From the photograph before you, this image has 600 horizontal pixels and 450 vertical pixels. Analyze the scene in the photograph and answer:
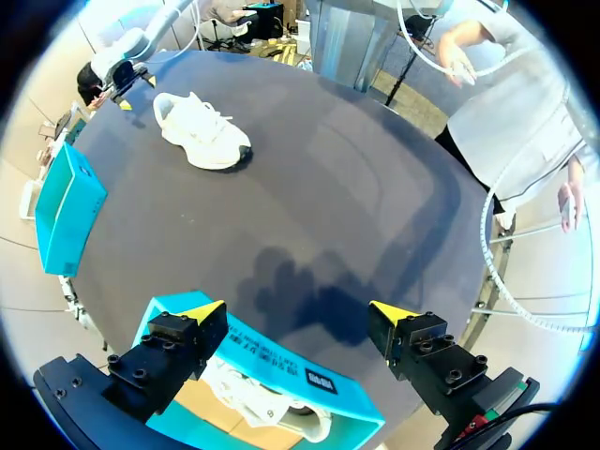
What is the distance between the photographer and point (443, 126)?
1.473 m

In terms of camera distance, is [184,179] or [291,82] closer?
[184,179]

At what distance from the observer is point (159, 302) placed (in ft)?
0.622

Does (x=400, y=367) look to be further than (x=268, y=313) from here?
No

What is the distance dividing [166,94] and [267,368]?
22.40 inches

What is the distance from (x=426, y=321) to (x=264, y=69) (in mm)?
690

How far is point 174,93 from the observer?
1.435 ft

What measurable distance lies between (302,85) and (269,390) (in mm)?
679

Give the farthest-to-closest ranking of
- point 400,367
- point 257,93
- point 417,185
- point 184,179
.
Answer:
point 257,93
point 417,185
point 184,179
point 400,367

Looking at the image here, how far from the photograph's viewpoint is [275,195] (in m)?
0.374

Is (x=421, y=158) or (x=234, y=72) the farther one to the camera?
(x=234, y=72)

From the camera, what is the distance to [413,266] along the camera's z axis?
359 millimetres

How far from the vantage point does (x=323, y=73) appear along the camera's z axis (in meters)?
0.700

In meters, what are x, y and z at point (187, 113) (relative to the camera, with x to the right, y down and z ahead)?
(-0.224, -0.232, 0.303)

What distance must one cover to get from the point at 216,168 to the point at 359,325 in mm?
409

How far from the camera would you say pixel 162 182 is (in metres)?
0.369

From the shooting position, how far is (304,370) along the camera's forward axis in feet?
0.837

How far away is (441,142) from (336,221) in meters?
0.563

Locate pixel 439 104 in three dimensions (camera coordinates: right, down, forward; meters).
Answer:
(1.583, -1.406, 1.470)

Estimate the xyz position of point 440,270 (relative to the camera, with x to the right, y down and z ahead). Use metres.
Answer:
(0.322, 0.093, 0.361)

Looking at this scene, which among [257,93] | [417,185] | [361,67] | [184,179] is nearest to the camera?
[184,179]

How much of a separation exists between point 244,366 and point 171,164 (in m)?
0.437

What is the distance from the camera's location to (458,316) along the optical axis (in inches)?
13.31
